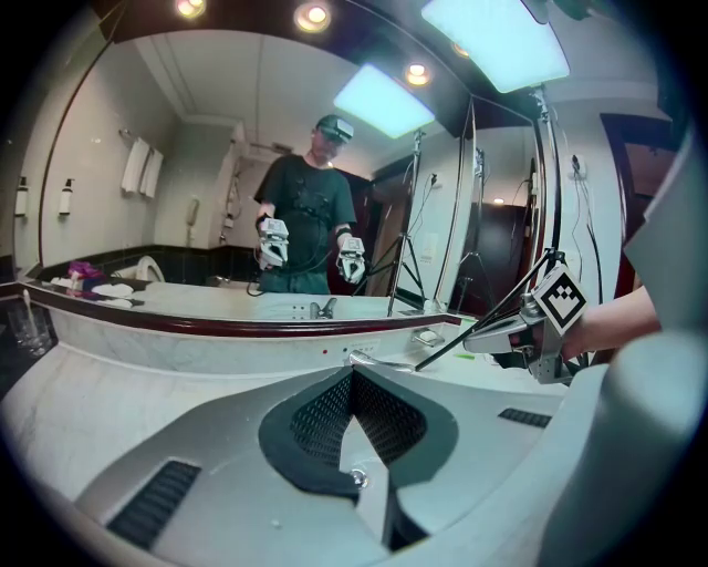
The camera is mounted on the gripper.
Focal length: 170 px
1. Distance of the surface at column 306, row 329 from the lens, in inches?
That's 13.2 inches.
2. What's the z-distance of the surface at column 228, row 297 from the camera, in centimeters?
That's 67.4 centimeters.
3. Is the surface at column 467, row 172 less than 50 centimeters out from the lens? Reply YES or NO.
NO.
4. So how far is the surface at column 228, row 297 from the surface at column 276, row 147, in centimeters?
186.2 centimeters
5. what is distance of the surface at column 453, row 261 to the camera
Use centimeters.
That's 87.0 centimeters.
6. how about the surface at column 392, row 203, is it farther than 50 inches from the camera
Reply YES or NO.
YES.
